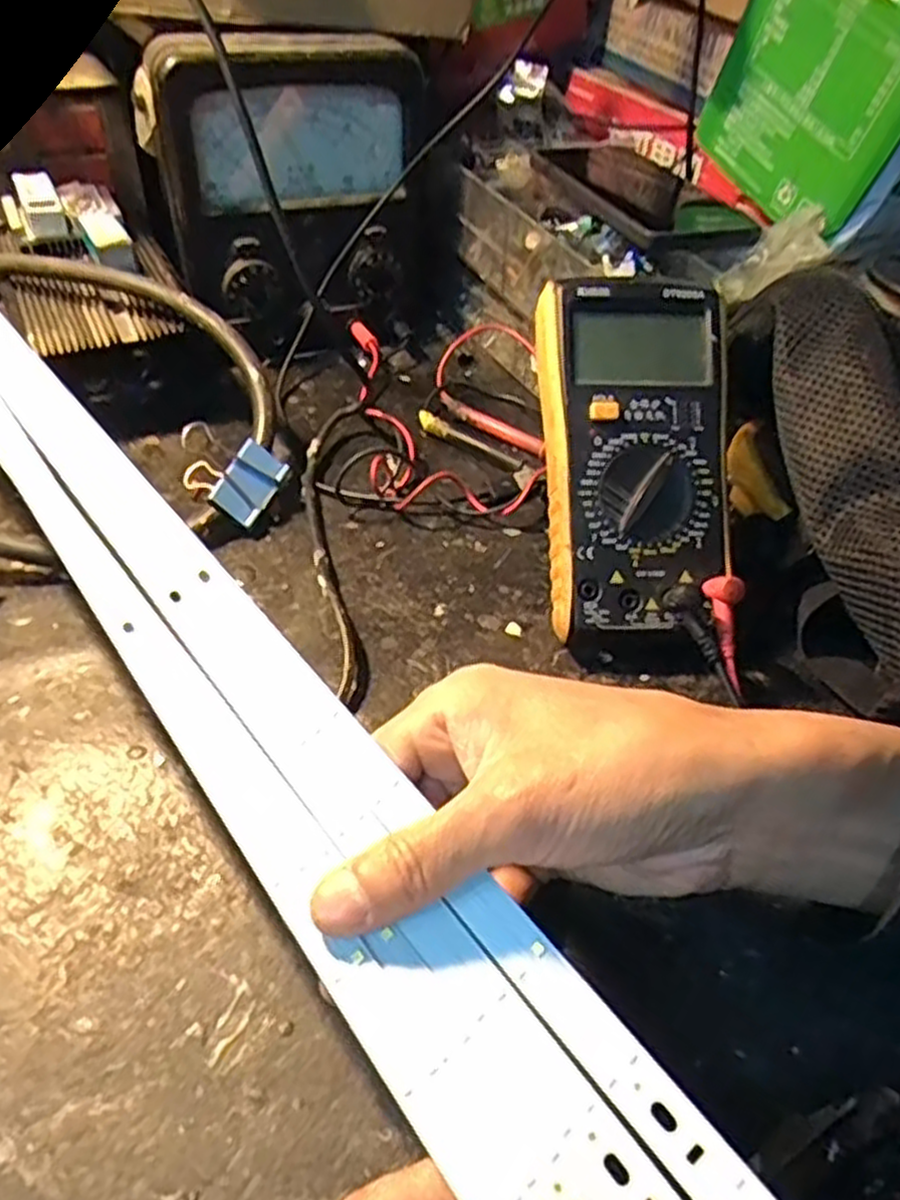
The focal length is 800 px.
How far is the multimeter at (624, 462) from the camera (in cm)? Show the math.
Edges: (624, 277), (637, 656)
True size ≈ 17.1 cm
Size in pixels = √((637 − 624)² + (656 − 277)²) = 379 px
Depth = focal length × true size ÷ size in pixels = 800 × 17.1 ÷ 379 = 36.1 cm
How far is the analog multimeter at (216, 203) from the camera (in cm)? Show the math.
Edges: (272, 33), (272, 355)
True size ≈ 20.4 cm
Size in pixels = 355 − 33 = 322 px
Depth = focal length × true size ÷ size in pixels = 800 × 20.4 ÷ 322 = 50.7 cm
